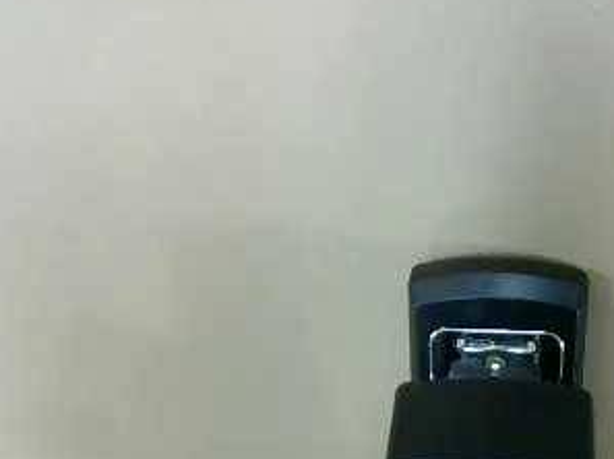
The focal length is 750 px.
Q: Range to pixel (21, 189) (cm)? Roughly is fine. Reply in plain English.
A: Depth: 17 cm.
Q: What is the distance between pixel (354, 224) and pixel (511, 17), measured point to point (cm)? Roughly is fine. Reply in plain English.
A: Roughly 5 cm in a straight line.
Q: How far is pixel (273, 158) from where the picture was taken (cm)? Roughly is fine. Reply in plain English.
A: I'd estimate 15 cm.
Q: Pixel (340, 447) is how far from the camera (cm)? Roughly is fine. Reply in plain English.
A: Roughly 16 cm.
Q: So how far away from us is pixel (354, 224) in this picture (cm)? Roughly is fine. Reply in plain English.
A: Close to 14 cm.
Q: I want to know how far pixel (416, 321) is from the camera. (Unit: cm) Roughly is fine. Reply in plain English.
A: 13 cm from the camera.
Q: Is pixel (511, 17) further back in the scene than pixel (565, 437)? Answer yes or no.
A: Yes
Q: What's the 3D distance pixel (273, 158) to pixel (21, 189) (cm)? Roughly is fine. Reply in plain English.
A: About 7 cm, straight-line.
